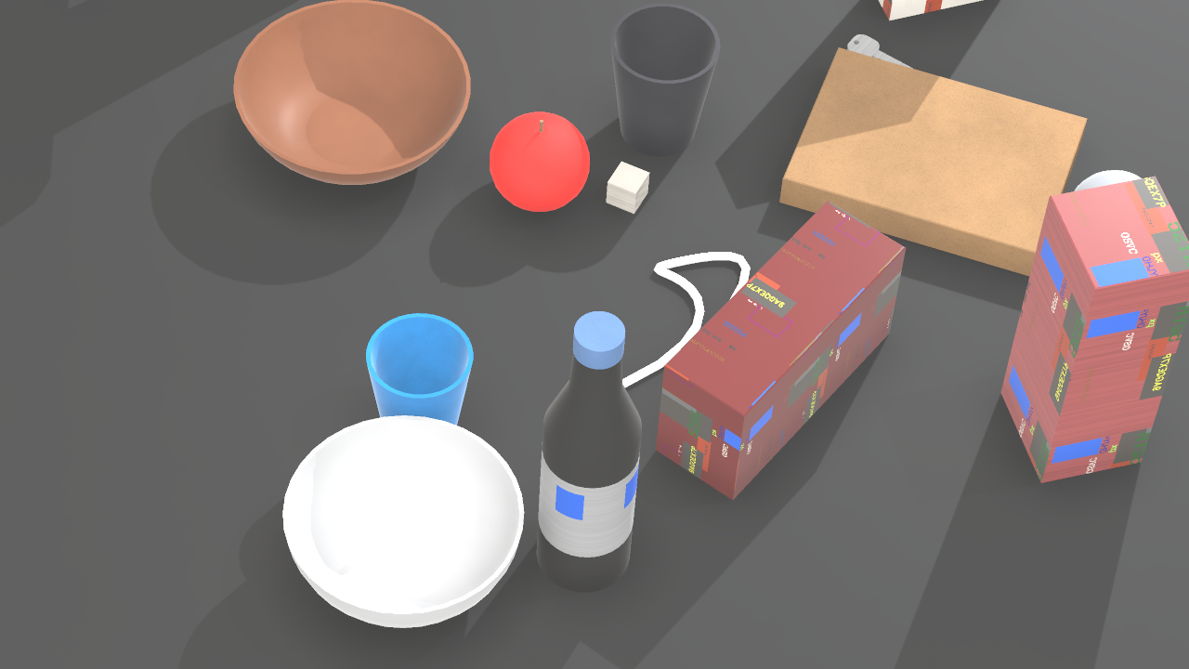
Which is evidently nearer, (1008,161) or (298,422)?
(298,422)

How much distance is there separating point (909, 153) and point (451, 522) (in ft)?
1.445

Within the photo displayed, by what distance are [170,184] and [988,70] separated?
0.600 meters

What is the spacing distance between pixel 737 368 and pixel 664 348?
133 millimetres

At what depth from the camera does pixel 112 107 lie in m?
2.185

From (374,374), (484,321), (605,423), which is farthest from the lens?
(484,321)

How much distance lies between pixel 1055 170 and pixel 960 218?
3.33 inches

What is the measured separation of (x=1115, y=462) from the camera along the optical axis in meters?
2.022

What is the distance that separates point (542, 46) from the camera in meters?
2.240

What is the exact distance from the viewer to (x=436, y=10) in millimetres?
2258

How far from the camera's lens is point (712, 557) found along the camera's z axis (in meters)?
1.970

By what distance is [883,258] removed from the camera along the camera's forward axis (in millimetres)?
2009

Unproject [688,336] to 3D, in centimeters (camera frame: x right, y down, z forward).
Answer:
(6.4, 0.2, 207.3)

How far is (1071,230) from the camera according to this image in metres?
1.885

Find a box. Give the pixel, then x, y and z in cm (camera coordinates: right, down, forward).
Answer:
(778, 349), at (11.8, 1.0, 195.9)

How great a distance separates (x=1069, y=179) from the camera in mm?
2183

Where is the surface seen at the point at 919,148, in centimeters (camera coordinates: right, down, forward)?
(22.8, -13.1, 215.9)
